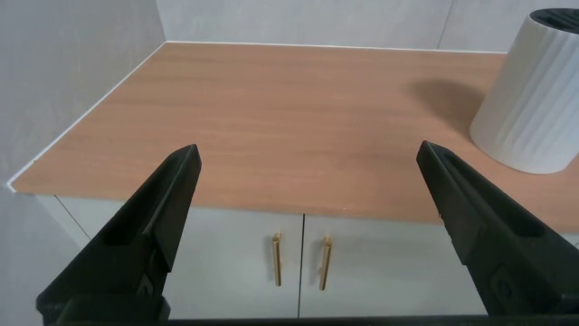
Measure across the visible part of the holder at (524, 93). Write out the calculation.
Real size ≈ 21.3 cm
Endpoints: (524, 21), (524, 171)
Size in the image = 171 - 21 = 150 px
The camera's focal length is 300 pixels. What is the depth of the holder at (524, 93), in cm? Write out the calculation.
Depth = focal length · real size / size in the image = 300 · 21.3 / 150 = 42.6 cm
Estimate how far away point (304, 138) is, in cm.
48.8
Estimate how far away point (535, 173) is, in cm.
42.5
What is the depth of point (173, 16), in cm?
79.3
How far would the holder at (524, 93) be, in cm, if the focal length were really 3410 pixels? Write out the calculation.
Depth = focal length · real size / size in the image = 3410 · 21.3 / 150 = 484.2 cm
